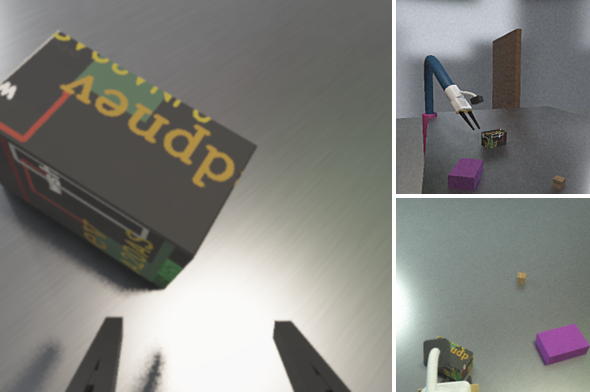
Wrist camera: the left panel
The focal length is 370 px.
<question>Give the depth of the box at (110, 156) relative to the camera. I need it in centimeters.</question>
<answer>11.4 cm</answer>
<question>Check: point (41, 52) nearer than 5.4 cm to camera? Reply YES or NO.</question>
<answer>NO</answer>
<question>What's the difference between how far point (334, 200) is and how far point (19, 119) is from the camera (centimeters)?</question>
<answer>8.2 cm</answer>
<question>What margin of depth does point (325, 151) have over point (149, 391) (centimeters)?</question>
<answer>6.8 cm</answer>
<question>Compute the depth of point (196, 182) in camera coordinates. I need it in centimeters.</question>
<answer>11.8 cm</answer>
